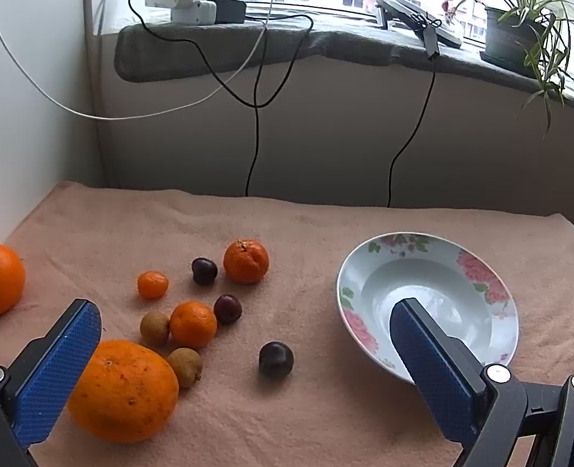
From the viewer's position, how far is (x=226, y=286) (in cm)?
31.1

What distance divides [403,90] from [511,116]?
0.23m

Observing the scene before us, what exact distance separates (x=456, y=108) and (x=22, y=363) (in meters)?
0.60

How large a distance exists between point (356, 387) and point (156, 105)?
0.47 m

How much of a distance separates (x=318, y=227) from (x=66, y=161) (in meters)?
0.37

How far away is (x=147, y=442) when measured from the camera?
186 millimetres

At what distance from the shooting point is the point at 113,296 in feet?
0.92

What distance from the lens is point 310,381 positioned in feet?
0.80

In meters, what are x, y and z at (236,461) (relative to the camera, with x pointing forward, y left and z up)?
(0.186, 0.028, -0.149)

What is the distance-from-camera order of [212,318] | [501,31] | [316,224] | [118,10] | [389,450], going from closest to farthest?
1. [389,450]
2. [212,318]
3. [316,224]
4. [118,10]
5. [501,31]

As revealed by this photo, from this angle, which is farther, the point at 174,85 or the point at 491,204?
the point at 491,204

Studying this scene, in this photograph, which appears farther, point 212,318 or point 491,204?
point 491,204

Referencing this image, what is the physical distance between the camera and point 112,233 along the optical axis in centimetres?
34.1

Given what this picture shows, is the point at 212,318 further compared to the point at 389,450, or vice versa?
the point at 212,318

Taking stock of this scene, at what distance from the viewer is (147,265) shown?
1.034ft

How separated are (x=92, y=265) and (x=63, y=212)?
4.25 inches

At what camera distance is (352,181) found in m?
0.56

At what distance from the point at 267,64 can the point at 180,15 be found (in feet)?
0.56

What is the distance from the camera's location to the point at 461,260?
0.33 metres

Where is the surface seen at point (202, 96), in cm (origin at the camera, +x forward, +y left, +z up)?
(47.1, 12.4, 20.3)

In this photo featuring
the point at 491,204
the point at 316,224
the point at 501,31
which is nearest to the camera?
the point at 316,224

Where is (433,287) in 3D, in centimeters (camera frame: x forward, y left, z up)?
(32.3, -14.8, -5.6)

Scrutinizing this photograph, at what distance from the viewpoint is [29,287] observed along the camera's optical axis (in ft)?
0.86
